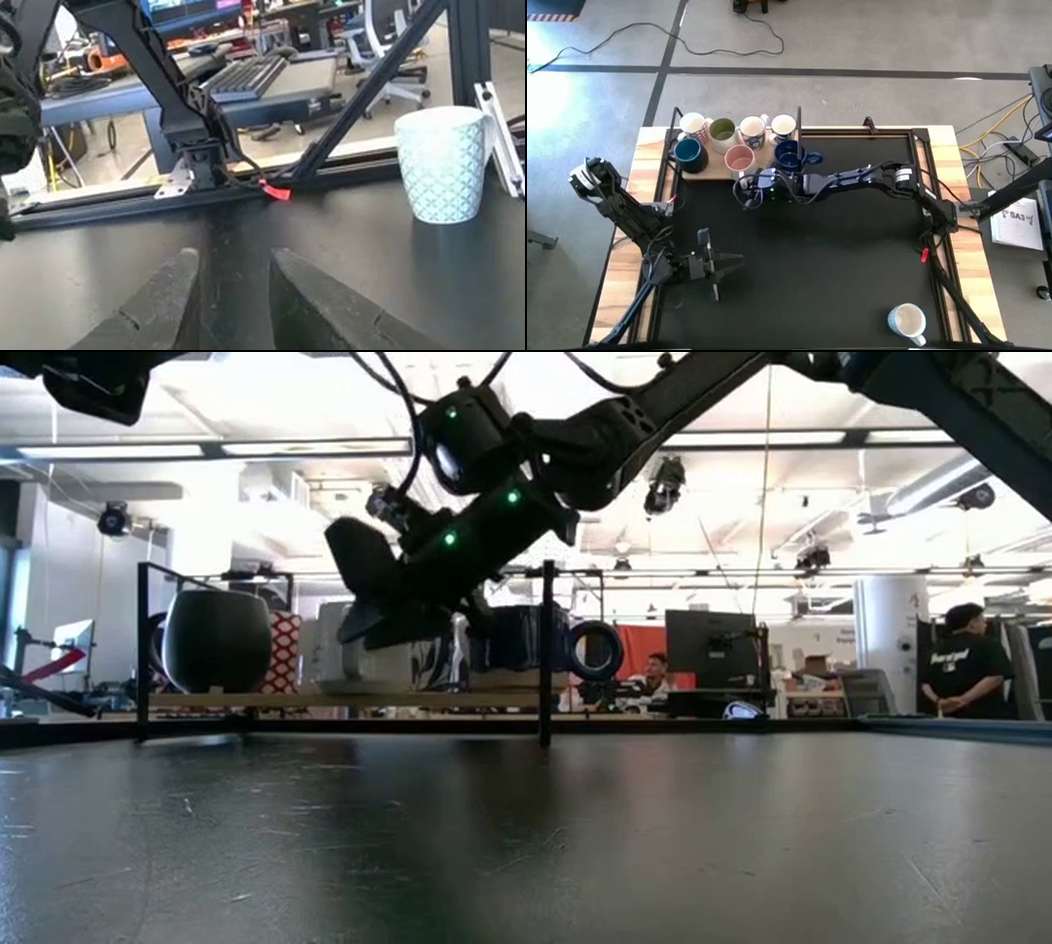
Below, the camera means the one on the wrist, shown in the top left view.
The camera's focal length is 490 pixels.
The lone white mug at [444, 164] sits 44.0 centimetres from the gripper's fingertips.
